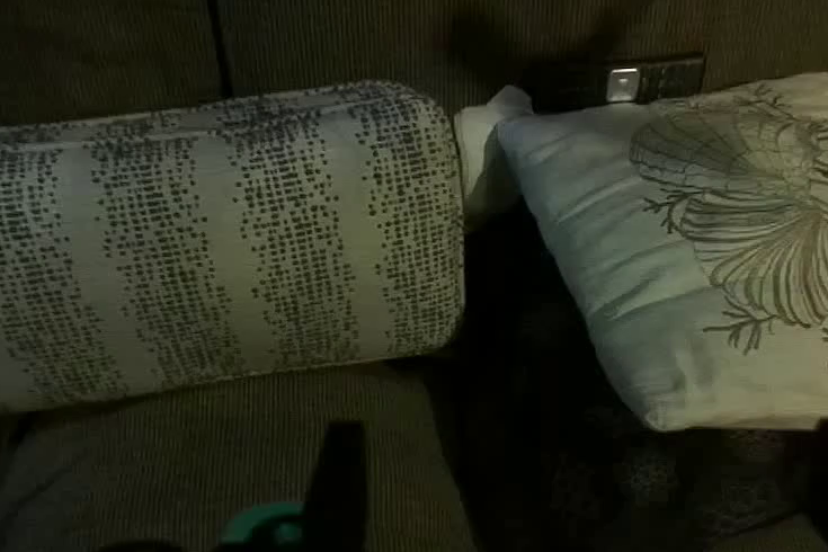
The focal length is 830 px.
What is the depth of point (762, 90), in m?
0.92
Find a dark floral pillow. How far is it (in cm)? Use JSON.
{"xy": [647, 505], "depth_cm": 76.6}
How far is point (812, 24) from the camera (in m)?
0.93
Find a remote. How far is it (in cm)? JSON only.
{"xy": [679, 78], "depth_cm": 92.0}
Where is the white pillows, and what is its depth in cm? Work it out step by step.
Position in the image: (196, 247)
Opposite edges: (131, 114), (160, 392)
Size in pixels = sqrt((160 - 131)^2 + (392 - 114)^2) = 280 px
True size ≈ 27.9 cm
Distance = focal length * true size / size in pixels = 830 * 27.9 / 280 = 82.7 cm
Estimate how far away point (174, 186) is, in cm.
74.8
